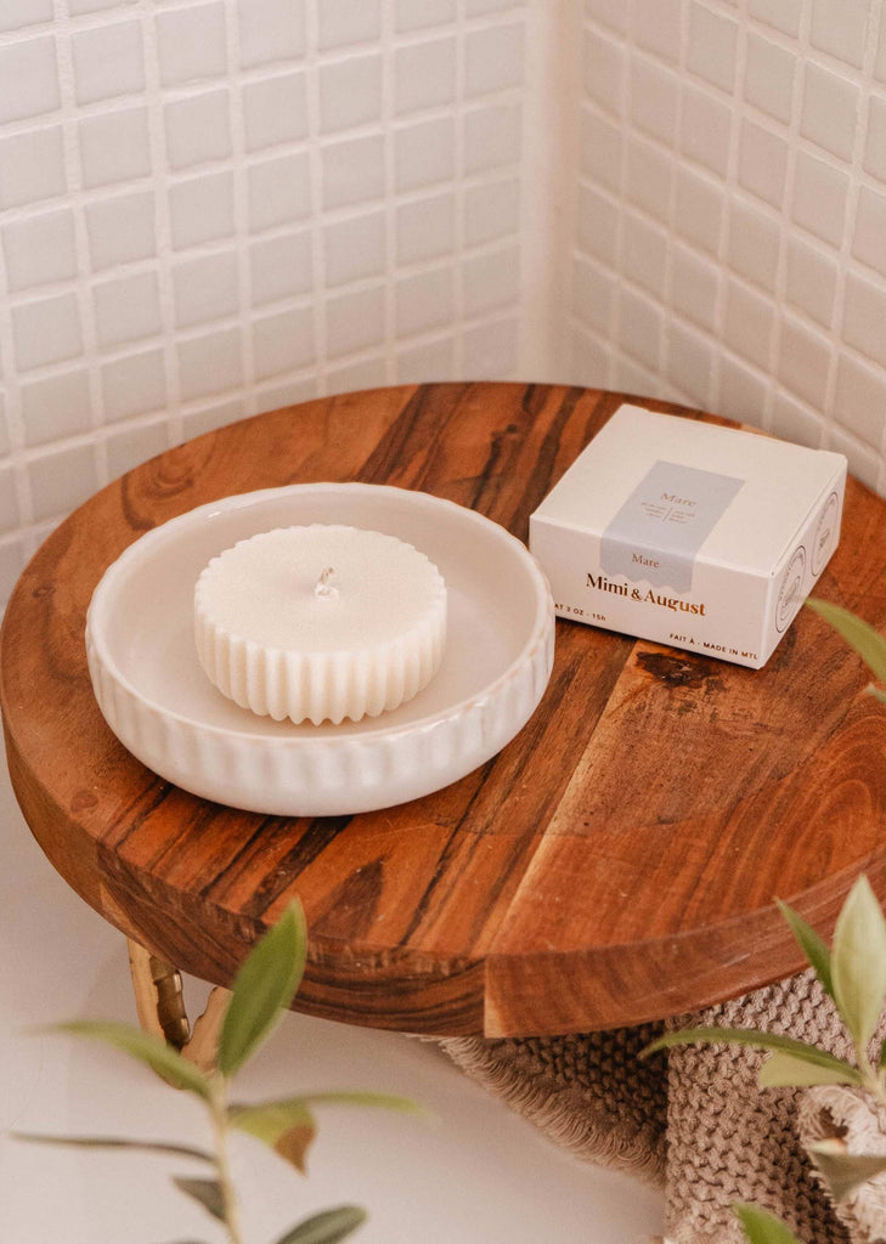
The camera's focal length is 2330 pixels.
Query: Measure the ribbed ceramic bowl for me, longest side. Use m.
Result: 0.147 m end to end.
Query: Would the candle packaging box located at column 688, row 532 make it through a 0.1 m-wide passage? Return a boolean.
Result: true
Query: Is the box label's width under 0.02 m? Return a boolean.
Result: false
Query: Before I pick it up, is the ribbed candle located at column 321, row 623 wider than 0.17 m? Return a boolean.
Result: false
